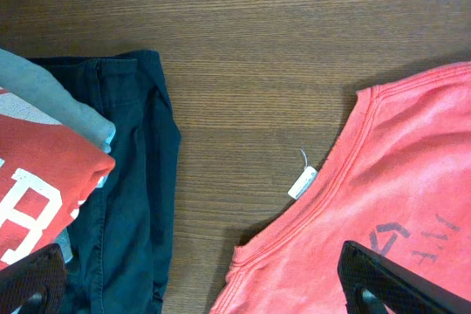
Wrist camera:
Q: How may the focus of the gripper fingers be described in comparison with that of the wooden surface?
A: The fingers are more blurred.
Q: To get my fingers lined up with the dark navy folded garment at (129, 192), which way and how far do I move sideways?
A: 62 millimetres to the left
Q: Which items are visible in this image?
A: The image shows a coral-pink cloth with a small white tag, a dark navy fabric item, a folded red item with white markings, a blue-grey fabric item, a wooden surface and dark gripper fingers.
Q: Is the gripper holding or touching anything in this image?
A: No, the gripper does not appear to be holding anything.
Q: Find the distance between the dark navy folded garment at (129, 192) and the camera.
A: 237 millimetres
